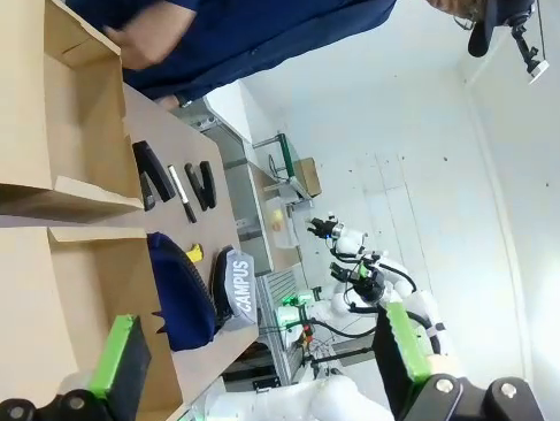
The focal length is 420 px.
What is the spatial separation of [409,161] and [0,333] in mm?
3724

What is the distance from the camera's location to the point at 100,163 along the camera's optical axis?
21.18 inches

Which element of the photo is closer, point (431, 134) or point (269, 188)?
point (269, 188)

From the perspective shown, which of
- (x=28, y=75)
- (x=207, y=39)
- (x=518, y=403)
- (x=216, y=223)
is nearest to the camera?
(x=518, y=403)

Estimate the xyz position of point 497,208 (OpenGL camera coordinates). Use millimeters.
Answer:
(1956, 10, -3408)

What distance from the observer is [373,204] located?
12.130 feet

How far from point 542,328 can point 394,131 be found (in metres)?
2.19

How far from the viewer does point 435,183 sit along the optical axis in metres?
3.58

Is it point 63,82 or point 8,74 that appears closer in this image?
point 8,74

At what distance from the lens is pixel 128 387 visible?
115 millimetres

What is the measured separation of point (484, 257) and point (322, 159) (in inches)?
68.51

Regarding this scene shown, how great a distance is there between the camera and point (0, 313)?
25.6 cm

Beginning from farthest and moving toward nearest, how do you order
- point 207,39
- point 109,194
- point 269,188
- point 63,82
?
point 269,188
point 207,39
point 63,82
point 109,194

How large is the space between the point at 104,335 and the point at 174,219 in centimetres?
35.4

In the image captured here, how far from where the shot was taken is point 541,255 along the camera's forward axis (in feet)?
9.31

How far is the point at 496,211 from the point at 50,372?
378.4cm

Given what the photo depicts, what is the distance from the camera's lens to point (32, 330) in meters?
0.28

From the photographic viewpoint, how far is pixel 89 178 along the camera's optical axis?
538 mm

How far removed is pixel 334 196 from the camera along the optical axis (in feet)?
12.45

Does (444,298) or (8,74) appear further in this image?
(444,298)

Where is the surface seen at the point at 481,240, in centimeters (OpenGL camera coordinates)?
(179.0, -27.3, -341.3)

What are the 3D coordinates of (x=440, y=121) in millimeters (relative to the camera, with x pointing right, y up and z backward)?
(1507, 821, -3639)

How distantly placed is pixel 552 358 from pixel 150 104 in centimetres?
341.2
